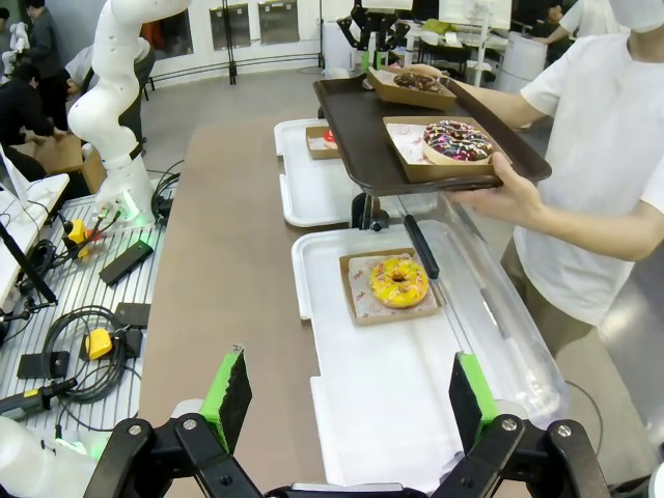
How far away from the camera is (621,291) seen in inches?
68.00

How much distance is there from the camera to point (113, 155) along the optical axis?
0.84 meters

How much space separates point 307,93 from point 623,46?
331.2cm

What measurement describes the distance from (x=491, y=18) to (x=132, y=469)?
319.9 cm

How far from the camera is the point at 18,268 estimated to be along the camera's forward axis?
31.00 inches

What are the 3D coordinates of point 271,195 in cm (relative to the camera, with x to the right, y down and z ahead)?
(-13.3, -13.6, 80.3)

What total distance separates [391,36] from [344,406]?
595mm

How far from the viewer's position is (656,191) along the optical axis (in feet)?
1.30

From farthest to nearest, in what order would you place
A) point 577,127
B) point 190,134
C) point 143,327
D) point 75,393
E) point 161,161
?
point 190,134 > point 161,161 > point 143,327 > point 75,393 > point 577,127

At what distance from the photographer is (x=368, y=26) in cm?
55.3

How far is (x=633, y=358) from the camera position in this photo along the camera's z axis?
1.42 metres

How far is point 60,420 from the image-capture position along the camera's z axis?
1.832ft

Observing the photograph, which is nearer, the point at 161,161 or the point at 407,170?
the point at 407,170

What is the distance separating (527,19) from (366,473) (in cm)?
470.7

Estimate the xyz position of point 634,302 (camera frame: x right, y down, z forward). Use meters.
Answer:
(1.728, 0.252, 1.666)

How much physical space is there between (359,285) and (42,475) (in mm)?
578

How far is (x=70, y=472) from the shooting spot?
0.41m

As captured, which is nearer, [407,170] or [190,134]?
[407,170]

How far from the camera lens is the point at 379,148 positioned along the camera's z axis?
52.3cm

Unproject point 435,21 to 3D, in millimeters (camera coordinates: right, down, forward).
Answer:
(802, -1863, 2488)

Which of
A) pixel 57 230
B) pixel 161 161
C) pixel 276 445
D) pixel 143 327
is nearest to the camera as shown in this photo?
pixel 276 445

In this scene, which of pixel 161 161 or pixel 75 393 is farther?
pixel 161 161

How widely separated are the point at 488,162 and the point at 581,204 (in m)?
0.24
